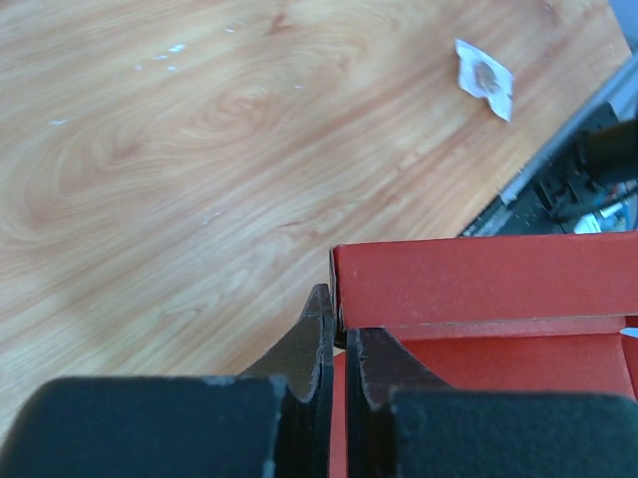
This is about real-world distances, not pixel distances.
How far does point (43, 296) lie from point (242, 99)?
155 mm

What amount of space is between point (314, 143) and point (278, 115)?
0.099ft

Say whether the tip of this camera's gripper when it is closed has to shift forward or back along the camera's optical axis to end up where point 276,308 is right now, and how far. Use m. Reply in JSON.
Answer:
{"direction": "forward", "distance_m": 0.115}

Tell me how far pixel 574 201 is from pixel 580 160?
1.83 inches

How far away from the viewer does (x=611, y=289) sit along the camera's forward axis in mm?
102

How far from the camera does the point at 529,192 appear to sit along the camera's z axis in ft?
1.32

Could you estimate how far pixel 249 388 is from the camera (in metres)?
0.03

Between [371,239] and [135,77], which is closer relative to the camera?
[135,77]

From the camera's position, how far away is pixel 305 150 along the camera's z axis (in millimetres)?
290

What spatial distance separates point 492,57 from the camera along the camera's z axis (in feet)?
1.34

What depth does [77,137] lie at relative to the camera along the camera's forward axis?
0.741ft

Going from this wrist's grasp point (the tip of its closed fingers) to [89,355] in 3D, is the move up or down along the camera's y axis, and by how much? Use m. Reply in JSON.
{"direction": "down", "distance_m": 0.038}

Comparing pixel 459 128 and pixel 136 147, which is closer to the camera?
pixel 136 147

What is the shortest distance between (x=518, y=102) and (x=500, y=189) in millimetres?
104

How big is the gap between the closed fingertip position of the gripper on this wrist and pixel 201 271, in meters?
0.12

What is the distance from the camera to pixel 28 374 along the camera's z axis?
0.20 m

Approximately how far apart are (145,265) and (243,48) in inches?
5.92

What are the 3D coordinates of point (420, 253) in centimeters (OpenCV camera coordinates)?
(2.6, 0.4, 11.0)

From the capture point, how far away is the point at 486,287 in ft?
0.34

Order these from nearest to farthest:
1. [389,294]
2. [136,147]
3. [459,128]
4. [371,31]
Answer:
[389,294] < [136,147] < [371,31] < [459,128]

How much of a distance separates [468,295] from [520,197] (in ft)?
1.10

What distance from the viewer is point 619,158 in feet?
1.32

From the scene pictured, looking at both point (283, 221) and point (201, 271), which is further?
point (283, 221)

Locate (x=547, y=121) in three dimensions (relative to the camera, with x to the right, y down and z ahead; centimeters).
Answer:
(24.2, -12.4, 44.0)

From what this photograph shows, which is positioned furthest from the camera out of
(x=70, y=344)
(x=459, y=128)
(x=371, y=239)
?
(x=459, y=128)

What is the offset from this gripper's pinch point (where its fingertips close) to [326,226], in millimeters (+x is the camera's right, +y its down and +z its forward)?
(-2, -27, 141)

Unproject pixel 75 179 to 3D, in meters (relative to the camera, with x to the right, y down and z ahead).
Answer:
(-0.122, -0.030, 0.223)
